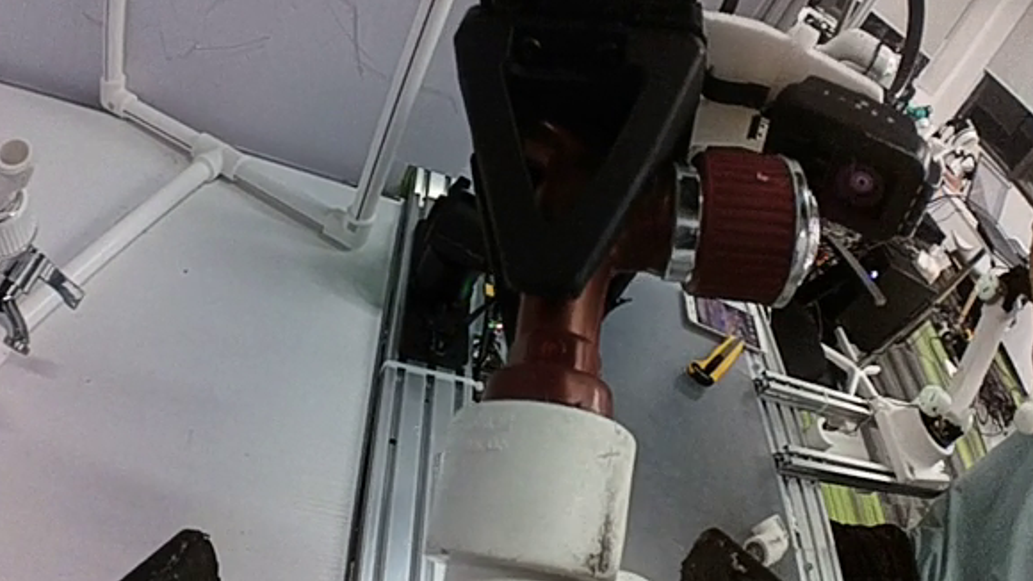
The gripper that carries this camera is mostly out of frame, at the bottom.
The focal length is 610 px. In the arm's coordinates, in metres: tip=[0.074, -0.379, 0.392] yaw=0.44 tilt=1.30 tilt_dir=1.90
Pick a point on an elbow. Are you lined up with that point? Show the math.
Elbow: at (544, 526)
Going straight down, the gripper lands at: (458, 563)
Offset right in the picture: about 0.010 m
Offset up in the picture: about 0.004 m
Picture right, in the arm's axes = (cos(yaw), sin(yaw)) = (cos(0.44), sin(0.44)) = (0.905, 0.426)
Picture up, in the arm's axes = (-sin(yaw), cos(yaw)) = (-0.426, 0.905)
Move = offset right * picture right + offset up * picture up = 0.010 * (0.905, 0.426) + 0.004 * (-0.426, 0.905) = (0.007, 0.008) m
Goal = tip + move = (0.074, -0.379) + (0.007, 0.008) = (0.081, -0.371) m
Distance to move = sqrt(0.007^2 + 0.008^2) = 0.011 m
Lined up (within 0.02 m)? 0.011 < 0.02, so yes
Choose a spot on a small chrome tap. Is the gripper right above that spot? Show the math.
Small chrome tap: at (18, 286)
Going straight down, the gripper lands at: (458, 563)
Offset right in the picture: about -0.223 m
Offset up in the picture: about 0.196 m
Picture right, in the arm's axes = (cos(yaw), sin(yaw)) = (cos(0.44), sin(0.44)) = (0.905, 0.426)
Picture up, in the arm's axes = (-sin(yaw), cos(yaw)) = (-0.426, 0.905)
Move = offset right * picture right + offset up * picture up = -0.223 * (0.905, 0.426) + 0.196 * (-0.426, 0.905) = (-0.285, 0.082) m
Goal = tip + move = (0.074, -0.379) + (-0.285, 0.082) = (-0.211, -0.297) m
Distance to move = sqrt((-0.285)^2 + 0.082^2) = 0.297 m
Lined up (within 0.02 m)? 0.297 >= 0.02, so no
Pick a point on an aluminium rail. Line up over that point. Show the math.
Aluminium rail: at (392, 446)
Going straight down, the gripper lands at: (458, 563)
Offset right in the picture: about 0.078 m (as if seen from straight overhead; perspective puts the point's pixel left of the landing spot)
Offset up in the picture: about 0.238 m
Picture right, in the arm's axes = (cos(yaw), sin(yaw)) = (cos(0.44), sin(0.44)) = (0.905, 0.426)
Picture up, in the arm's axes = (-sin(yaw), cos(yaw)) = (-0.426, 0.905)
Move = offset right * picture right + offset up * picture up = 0.078 * (0.905, 0.426) + 0.238 * (-0.426, 0.905) = (-0.031, 0.249) m
Goal = tip + move = (0.074, -0.379) + (-0.031, 0.249) = (0.043, -0.130) m
Distance to move = sqrt((-0.031)^2 + 0.249^2) = 0.251 m
Already lined up (within 0.02 m)? 0.251 >= 0.02, so no
